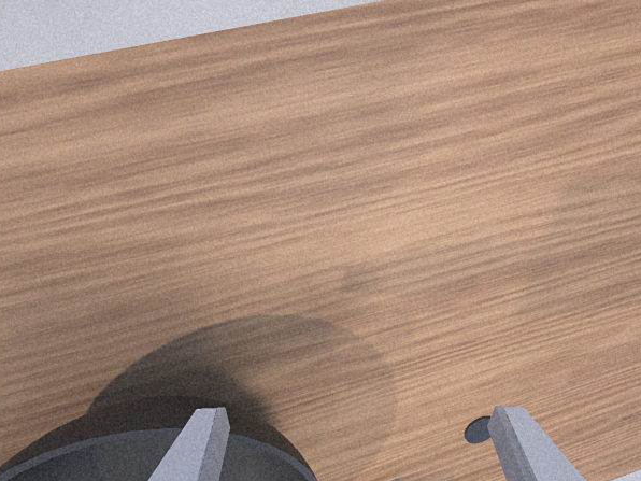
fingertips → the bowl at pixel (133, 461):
0.133 meters
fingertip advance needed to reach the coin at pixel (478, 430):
0.068 meters
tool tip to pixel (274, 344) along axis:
0.056 meters
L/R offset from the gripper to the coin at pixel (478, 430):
right 0.083 meters
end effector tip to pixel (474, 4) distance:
0.141 meters
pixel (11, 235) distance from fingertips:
0.130 meters
